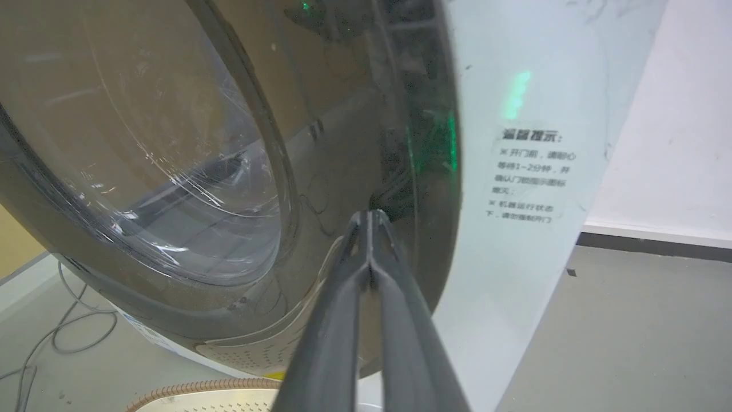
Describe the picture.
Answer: A gripper points at the round, glossy door of a white front-loading washing machine, with a grey floor, a cable and the edge of a woven-rimmed basket nearby.
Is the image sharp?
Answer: It is somewhat soft, and the small printed text is a little blurry.
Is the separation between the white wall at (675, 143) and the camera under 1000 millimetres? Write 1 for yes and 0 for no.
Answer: 1
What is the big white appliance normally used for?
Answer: Washing clothes
